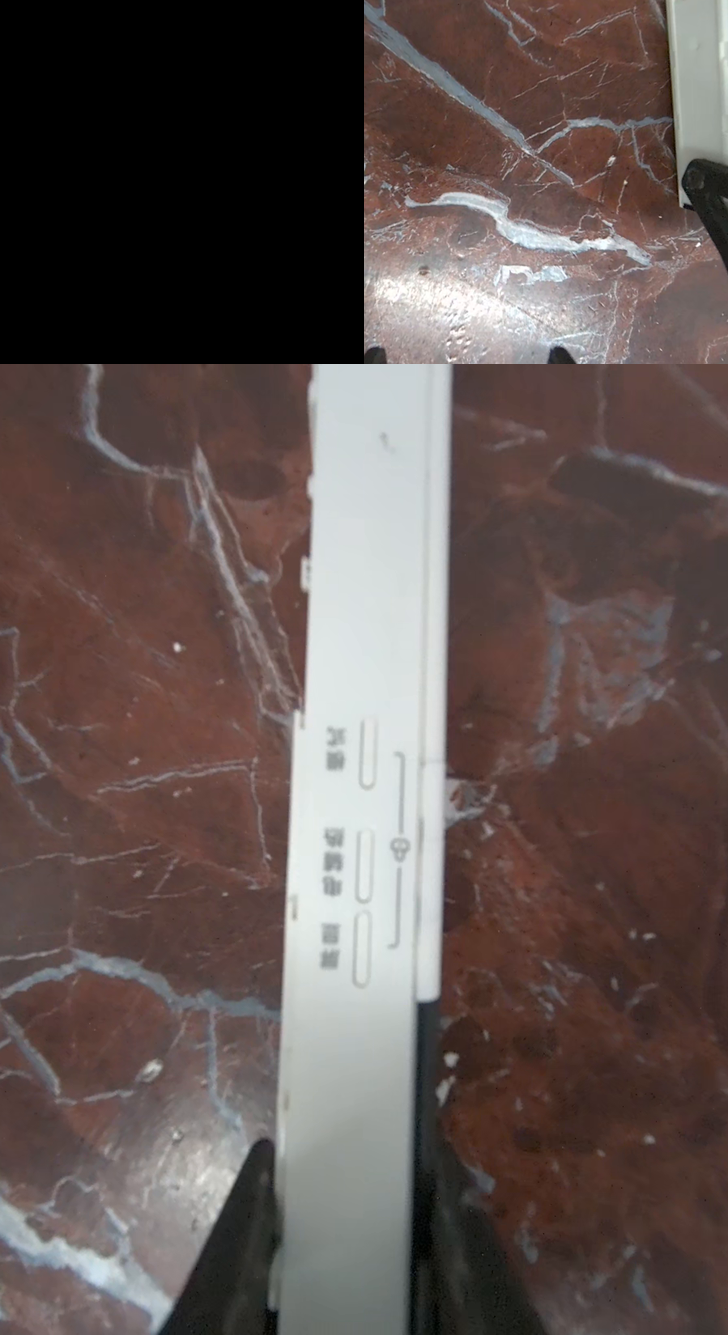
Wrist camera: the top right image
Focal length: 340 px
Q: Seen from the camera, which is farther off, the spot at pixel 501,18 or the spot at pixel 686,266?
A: The spot at pixel 686,266
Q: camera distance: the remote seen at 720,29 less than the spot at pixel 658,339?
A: Yes
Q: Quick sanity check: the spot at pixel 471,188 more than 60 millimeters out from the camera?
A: Yes
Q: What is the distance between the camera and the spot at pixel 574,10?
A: Roughly 151 millimeters
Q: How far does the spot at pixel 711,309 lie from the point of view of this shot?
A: Roughly 215 millimeters
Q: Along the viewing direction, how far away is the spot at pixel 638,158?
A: Roughly 178 millimeters
